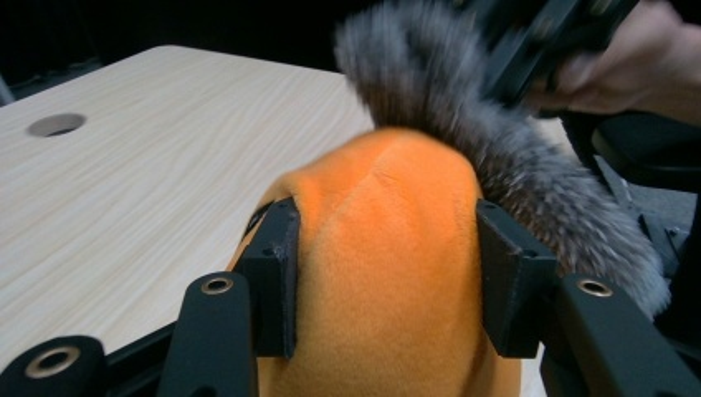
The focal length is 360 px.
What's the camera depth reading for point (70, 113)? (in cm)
38
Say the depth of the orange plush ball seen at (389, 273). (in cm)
8
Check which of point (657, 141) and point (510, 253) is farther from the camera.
point (657, 141)
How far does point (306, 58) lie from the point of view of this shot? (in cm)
73
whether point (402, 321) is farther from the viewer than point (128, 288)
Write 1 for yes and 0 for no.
0
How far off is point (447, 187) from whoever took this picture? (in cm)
10
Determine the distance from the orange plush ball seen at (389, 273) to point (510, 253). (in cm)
3
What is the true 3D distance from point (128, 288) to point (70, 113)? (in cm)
27
